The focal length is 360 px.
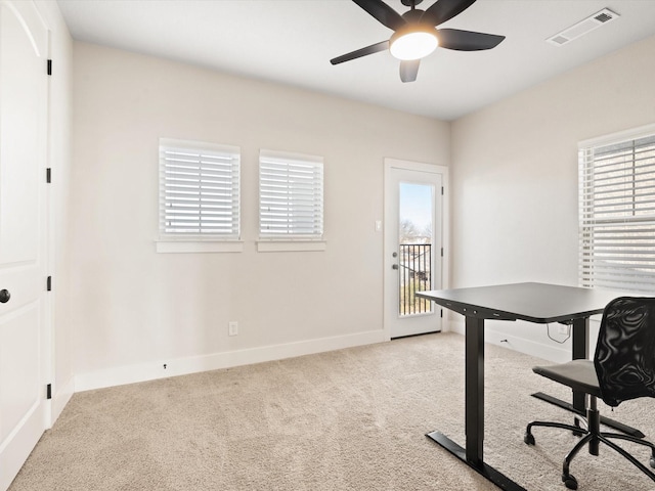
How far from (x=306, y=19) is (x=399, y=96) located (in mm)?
1696

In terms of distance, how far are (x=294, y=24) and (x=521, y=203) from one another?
2942 millimetres

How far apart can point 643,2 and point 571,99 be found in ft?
3.53

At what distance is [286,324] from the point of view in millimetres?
3729

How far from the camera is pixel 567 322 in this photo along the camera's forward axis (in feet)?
6.61

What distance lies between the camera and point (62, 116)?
2586 millimetres

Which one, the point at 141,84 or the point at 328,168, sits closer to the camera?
the point at 141,84

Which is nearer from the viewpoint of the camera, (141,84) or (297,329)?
(141,84)

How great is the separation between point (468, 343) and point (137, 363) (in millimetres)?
2667

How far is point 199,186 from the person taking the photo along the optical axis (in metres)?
3.31

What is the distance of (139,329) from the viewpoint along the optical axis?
3.10 metres

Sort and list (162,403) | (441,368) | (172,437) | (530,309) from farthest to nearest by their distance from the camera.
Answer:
1. (441,368)
2. (162,403)
3. (172,437)
4. (530,309)

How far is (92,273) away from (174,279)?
619 millimetres

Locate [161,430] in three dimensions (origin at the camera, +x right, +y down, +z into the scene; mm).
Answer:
(-1052, 1168, 2297)

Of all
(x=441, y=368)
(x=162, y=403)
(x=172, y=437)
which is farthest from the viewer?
(x=441, y=368)

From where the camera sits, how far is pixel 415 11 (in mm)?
2039

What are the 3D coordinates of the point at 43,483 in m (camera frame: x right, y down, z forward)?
(-1.40, 1.17, 1.79)

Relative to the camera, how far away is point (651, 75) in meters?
2.92

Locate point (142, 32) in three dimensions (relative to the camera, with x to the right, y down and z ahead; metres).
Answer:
(-1.41, -1.63, 2.78)

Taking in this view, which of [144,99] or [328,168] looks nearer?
[144,99]

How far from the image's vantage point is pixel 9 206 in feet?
5.82

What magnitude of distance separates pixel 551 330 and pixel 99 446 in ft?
12.8

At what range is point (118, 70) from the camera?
303 centimetres
